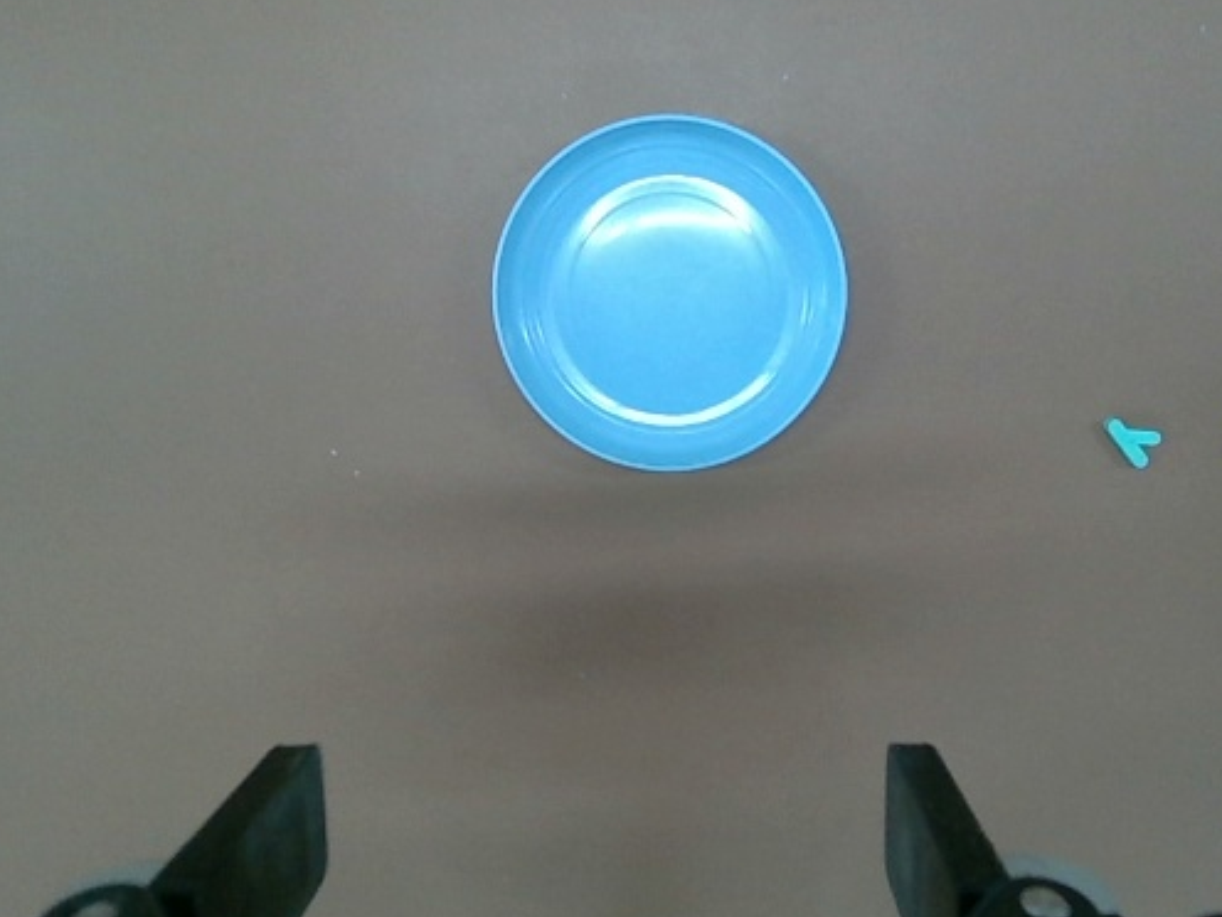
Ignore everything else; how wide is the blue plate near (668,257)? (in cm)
19.7 cm
